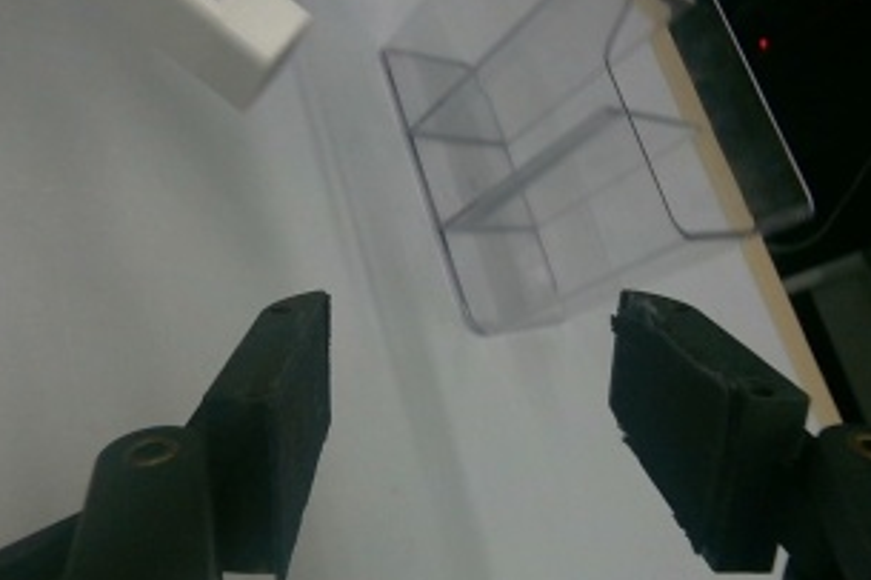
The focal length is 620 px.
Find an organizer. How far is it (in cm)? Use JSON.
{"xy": [558, 138], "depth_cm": 19.0}
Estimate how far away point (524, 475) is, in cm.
21.8
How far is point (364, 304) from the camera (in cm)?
20.7
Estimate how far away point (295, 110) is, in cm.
22.0
